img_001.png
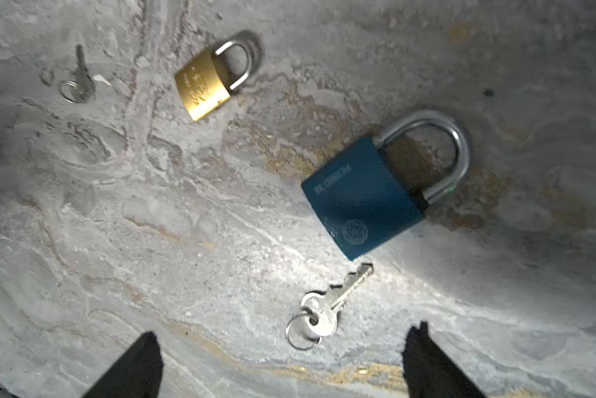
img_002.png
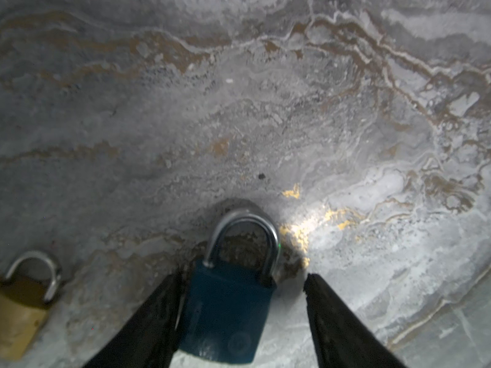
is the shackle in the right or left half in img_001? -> Right.
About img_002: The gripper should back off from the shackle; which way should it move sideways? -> Right.
